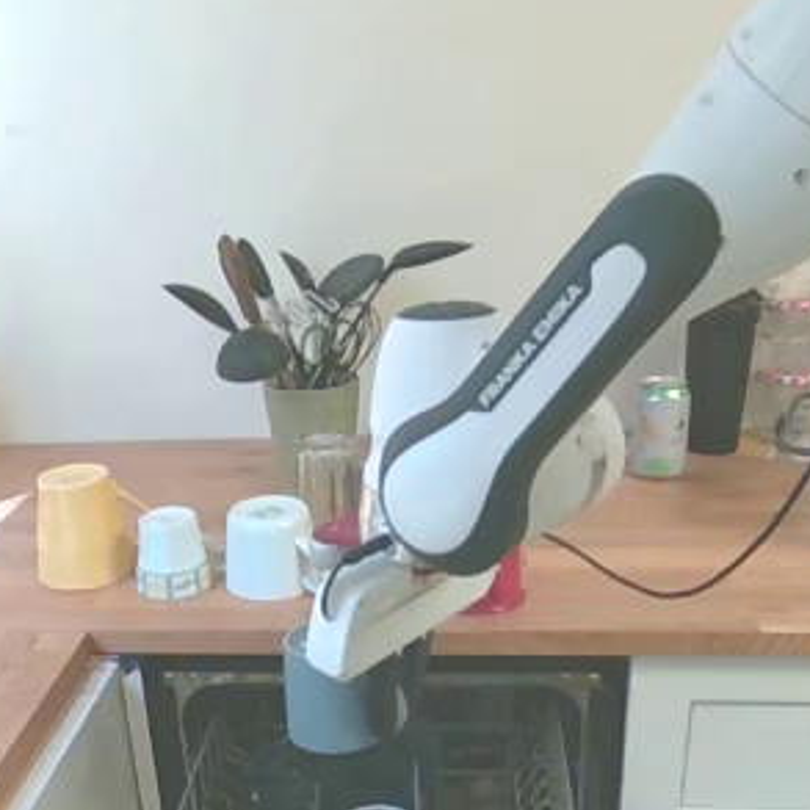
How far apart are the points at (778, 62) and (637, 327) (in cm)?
13.0
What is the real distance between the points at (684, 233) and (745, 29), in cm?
10.0
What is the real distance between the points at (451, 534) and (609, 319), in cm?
14.8
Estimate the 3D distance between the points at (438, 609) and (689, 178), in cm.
39.4
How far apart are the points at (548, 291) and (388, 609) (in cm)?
29.2
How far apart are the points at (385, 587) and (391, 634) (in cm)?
4.8
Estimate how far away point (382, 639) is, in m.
0.802
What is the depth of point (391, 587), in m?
0.783
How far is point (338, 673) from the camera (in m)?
0.779
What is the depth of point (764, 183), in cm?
52.1
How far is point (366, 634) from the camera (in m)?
0.782
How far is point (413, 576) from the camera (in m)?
0.800
